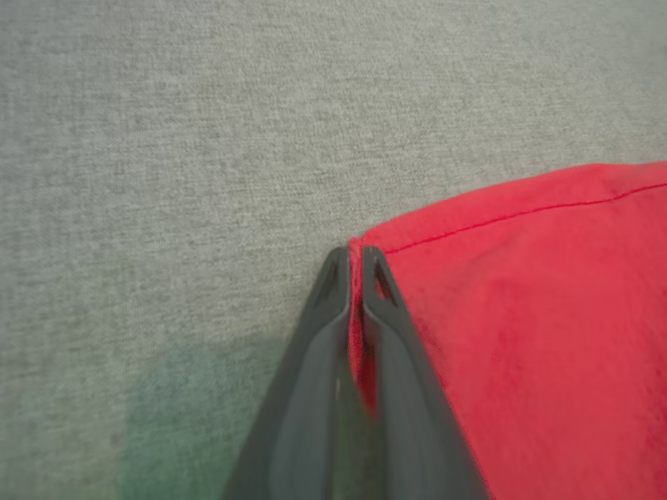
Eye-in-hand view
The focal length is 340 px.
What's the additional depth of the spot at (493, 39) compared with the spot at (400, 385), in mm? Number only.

86

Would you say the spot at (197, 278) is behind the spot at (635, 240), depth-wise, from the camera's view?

no

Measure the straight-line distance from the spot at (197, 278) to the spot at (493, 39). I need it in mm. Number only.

165

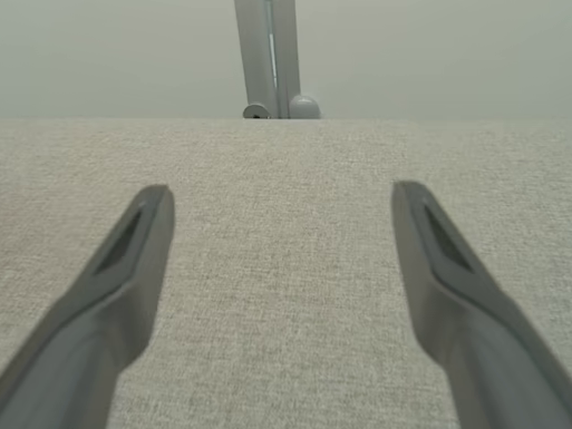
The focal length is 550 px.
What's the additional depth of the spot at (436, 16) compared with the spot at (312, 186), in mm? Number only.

315

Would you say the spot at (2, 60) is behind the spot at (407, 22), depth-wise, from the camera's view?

yes

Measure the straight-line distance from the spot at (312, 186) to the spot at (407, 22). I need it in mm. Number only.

408

